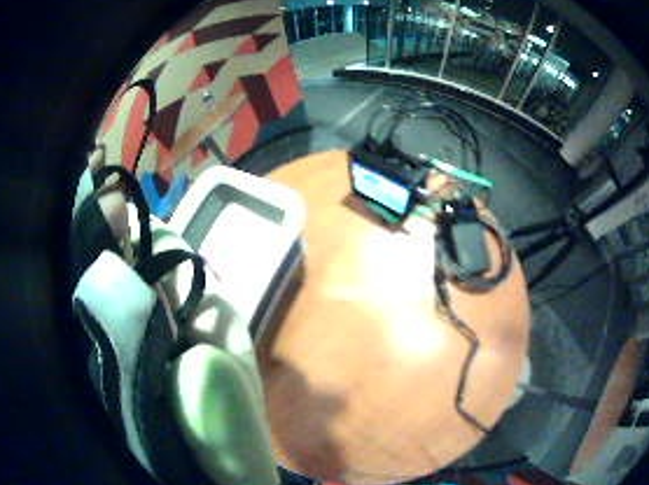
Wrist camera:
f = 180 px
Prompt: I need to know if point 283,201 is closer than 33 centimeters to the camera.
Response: Yes

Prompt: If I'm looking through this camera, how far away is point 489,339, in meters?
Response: 0.187 meters

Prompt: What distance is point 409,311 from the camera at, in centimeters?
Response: 24.9 centimeters

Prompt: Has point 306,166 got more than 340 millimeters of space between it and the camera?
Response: Yes

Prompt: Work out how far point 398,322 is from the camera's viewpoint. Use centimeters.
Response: 24.7 centimeters

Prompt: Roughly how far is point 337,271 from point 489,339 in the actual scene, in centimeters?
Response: 30.0 centimeters

